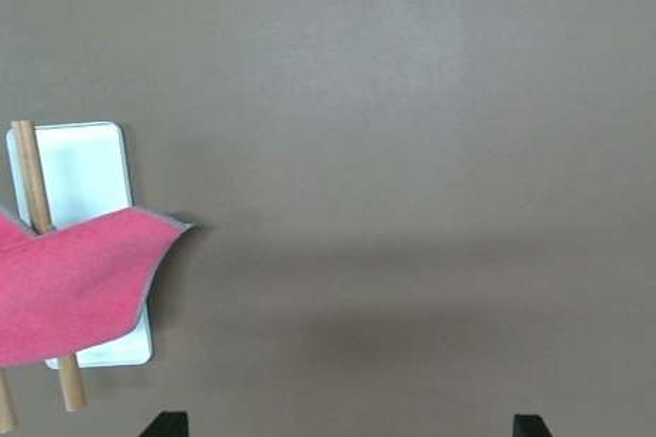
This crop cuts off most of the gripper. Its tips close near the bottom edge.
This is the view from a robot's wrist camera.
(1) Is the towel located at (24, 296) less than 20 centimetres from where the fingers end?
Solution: No.
